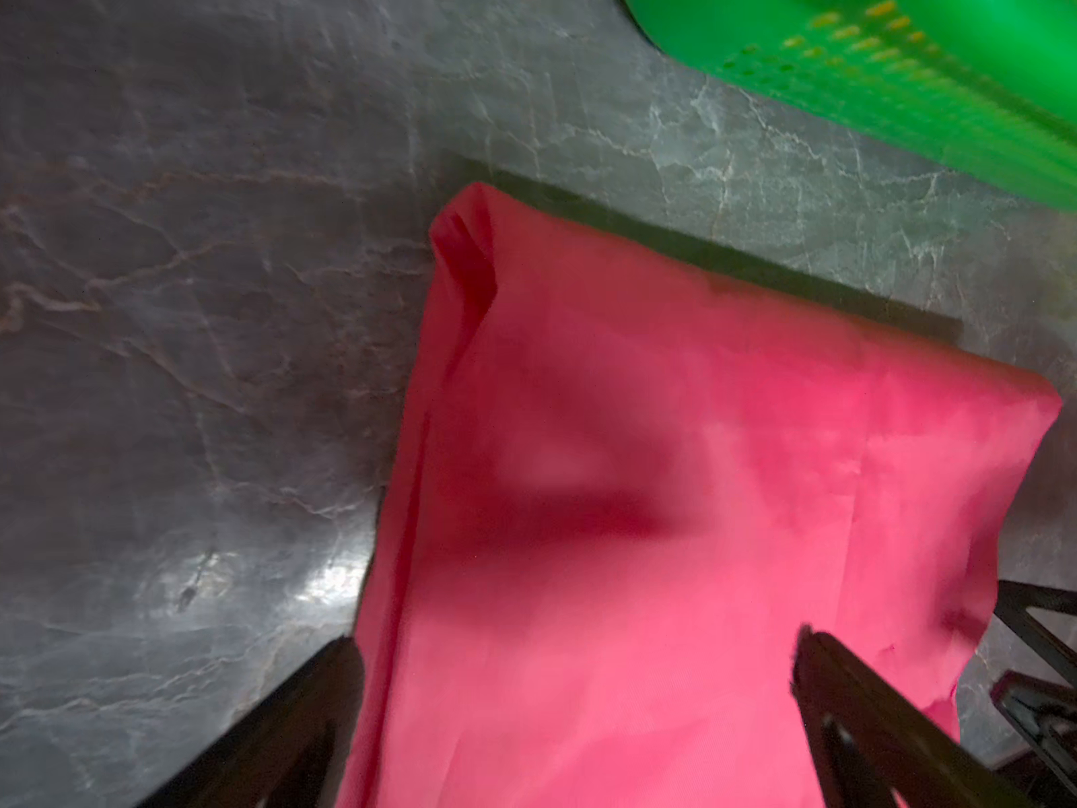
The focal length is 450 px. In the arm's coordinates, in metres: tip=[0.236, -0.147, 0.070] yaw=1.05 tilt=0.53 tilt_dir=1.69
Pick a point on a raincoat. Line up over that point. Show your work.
Raincoat: pixel (636, 489)
Where the gripper would land: (539, 594)
Offset right in the picture: about 0.027 m
Offset up in the picture: about 0.023 m
Picture right, in the arm's axes = (cos(yaw), sin(yaw)) = (cos(1.05), sin(1.05)) = (0.498, 0.867)
Picture up, in the arm's axes = (-sin(yaw), cos(yaw)) = (-0.867, 0.498)
Move = offset right * picture right + offset up * picture up = 0.027 * (0.498, 0.867) + 0.023 * (-0.867, 0.498) = (-0.006, 0.035) m
Target = tip + move = (0.236, -0.147) + (-0.006, 0.035) = (0.230, -0.112) m
Length of the move = sqrt((-0.006)^2 + 0.035^2) = 0.036 m
Lined up before moving (within 0.02 m)? 0.036 >= 0.02, so no
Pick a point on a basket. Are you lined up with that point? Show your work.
Basket: pixel (919, 92)
Where the gripper would land: (539, 594)
Offset right in the picture: about 0.107 m
Offset up in the picture: about 0.123 m
Picture right, in the arm's axes = (cos(yaw), sin(yaw)) = (cos(1.05), sin(1.05)) = (0.498, 0.867)
Picture up, in the arm's axes = (-sin(yaw), cos(yaw)) = (-0.867, 0.498)
Move = offset right * picture right + offset up * picture up = 0.107 * (0.498, 0.867) + 0.123 * (-0.867, 0.498) = (-0.053, 0.154) m
Target = tip + move = (0.236, -0.147) + (-0.053, 0.154) = (0.183, 0.007) m
Length of the move = sqrt((-0.053)^2 + 0.154^2) = 0.163 m
Lined up (within 0.02 m)? 0.163 >= 0.02, so no
